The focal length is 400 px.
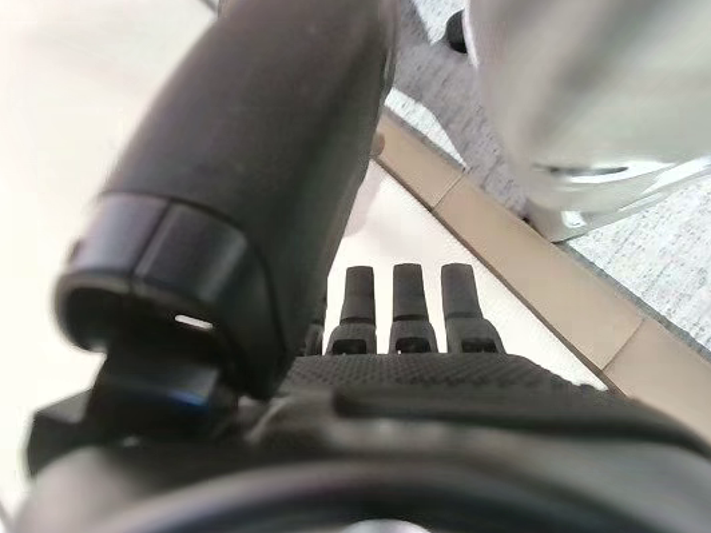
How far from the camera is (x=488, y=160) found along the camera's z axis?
2.196 ft

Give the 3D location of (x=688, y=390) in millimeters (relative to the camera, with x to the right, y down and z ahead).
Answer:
(325, 121, 402)

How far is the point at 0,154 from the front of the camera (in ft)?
1.18

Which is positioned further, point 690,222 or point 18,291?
point 690,222

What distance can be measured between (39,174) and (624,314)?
57.1cm

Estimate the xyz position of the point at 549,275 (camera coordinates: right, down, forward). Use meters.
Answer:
(0.202, 0.009, 0.425)

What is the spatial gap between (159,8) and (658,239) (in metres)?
0.72

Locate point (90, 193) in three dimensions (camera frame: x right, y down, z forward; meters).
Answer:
(-0.236, -0.066, 0.353)

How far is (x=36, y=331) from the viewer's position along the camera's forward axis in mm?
343

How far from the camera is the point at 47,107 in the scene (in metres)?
0.37

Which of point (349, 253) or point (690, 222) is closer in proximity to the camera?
point (349, 253)

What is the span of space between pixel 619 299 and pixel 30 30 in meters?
0.65

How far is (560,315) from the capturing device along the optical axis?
0.41 meters

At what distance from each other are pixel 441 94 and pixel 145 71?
1.548 feet

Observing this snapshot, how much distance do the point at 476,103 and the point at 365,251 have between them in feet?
1.47

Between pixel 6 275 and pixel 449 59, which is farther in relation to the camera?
pixel 449 59

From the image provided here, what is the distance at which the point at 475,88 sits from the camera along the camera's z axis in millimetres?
673

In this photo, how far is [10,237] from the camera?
1.160 feet

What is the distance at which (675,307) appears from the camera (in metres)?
0.58

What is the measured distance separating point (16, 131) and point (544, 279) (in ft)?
1.75

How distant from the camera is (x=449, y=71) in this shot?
685mm
